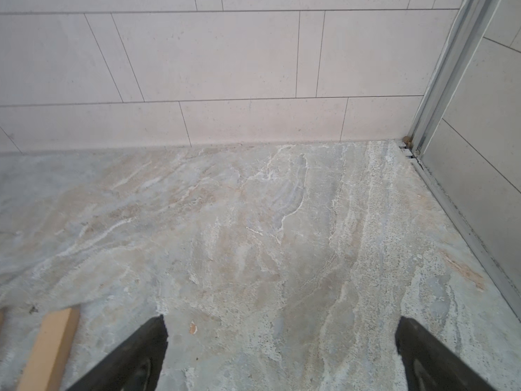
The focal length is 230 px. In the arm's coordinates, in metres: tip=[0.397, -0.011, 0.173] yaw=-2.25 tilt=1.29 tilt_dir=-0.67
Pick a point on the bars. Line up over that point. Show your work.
Bars: at (52, 349)
Where the gripper would land: below the image
Gap right in the image ~ -0.218 m
Gap up in the image ~ 0.039 m
Image right, in the arm's axes = (cos(yaw), sin(yaw)) = (cos(-2.25), sin(-2.25)) = (-0.628, -0.778)
Image up, in the arm's axes = (-sin(yaw), cos(yaw)) = (0.778, -0.628)
Move = gap right * image right + gap up * image up = -0.218 * (-0.628, -0.778) + 0.039 * (0.778, -0.628) = (0.167, 0.145) m
Goal = tip + move = (0.397, -0.011) + (0.167, 0.145) = (0.564, 0.134) m
Length of the move = sqrt(0.167**2 + 0.145**2) = 0.221 m
Already lined up (within 0.02 m)? 0.221 >= 0.02, so no
